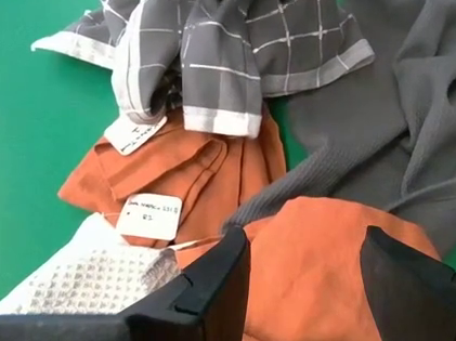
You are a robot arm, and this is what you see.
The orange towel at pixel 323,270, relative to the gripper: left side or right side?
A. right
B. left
A. right
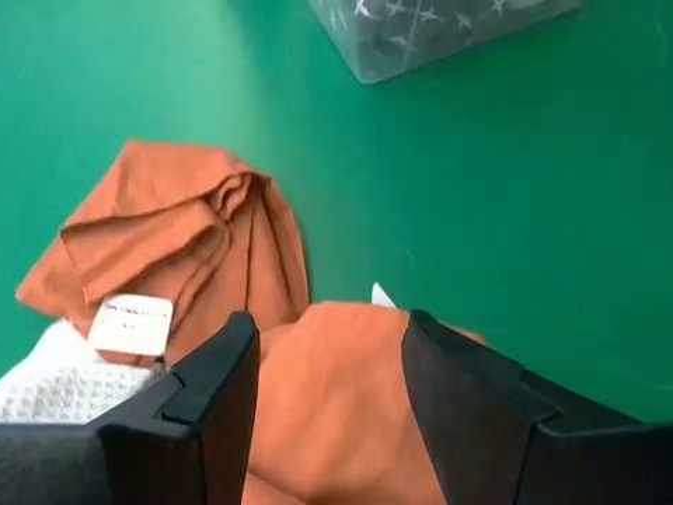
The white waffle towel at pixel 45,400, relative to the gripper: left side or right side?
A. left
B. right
A. left
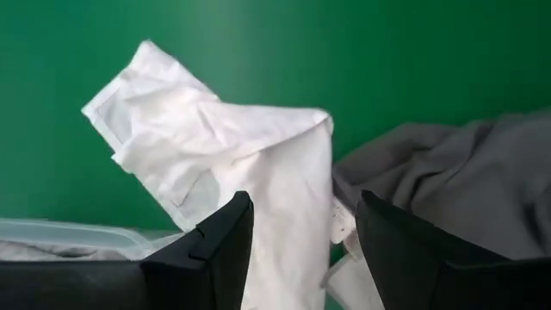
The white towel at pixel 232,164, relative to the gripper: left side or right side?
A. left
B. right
A. left
